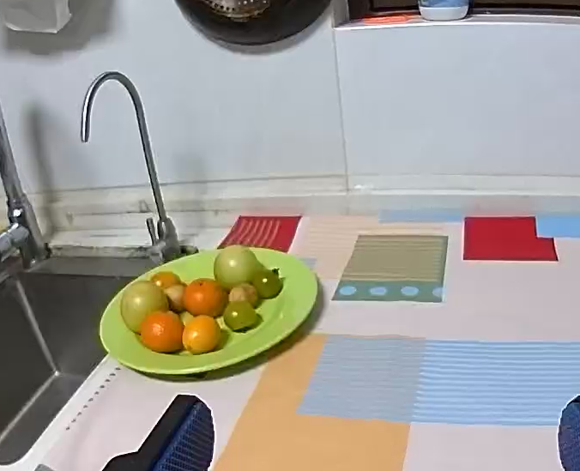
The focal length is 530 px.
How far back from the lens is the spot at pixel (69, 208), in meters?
About 0.814 m from the camera.
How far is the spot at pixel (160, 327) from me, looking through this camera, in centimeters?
45.1 cm or so.
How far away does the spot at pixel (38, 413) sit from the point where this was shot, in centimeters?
Depth: 72.9 cm.
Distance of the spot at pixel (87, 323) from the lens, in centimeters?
I'd estimate 73.9 cm.
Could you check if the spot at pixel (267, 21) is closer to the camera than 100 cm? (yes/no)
yes
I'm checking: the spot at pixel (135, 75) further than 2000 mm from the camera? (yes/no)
no
